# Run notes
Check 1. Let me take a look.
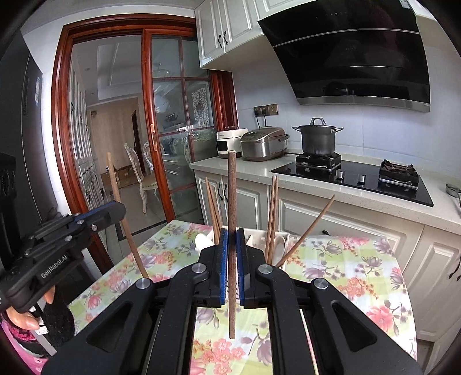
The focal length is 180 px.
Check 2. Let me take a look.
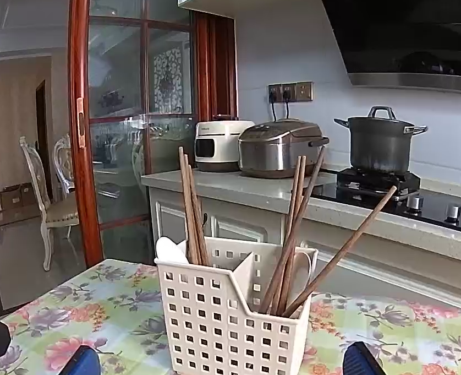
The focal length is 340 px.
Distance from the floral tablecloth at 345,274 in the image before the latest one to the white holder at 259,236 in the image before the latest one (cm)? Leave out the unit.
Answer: 25.7
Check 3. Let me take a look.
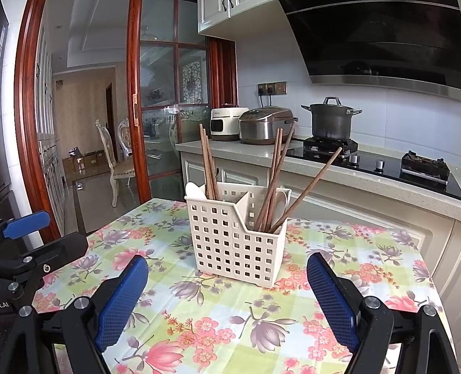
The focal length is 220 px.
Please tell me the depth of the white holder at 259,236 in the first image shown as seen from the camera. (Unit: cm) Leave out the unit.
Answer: 32.6
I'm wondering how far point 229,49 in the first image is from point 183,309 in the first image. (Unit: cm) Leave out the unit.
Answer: 139.9
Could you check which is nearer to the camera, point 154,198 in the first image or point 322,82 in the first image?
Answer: point 322,82 in the first image
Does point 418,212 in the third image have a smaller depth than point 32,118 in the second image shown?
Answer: yes
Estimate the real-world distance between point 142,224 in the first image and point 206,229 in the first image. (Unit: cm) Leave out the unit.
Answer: 202.0
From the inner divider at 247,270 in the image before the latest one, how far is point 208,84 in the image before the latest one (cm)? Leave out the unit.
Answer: 160.2
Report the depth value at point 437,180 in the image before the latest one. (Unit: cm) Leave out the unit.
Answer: 108.8
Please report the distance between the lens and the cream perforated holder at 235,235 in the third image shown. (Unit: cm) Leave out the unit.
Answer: 32.3
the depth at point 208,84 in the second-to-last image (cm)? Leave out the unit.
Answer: 180.6
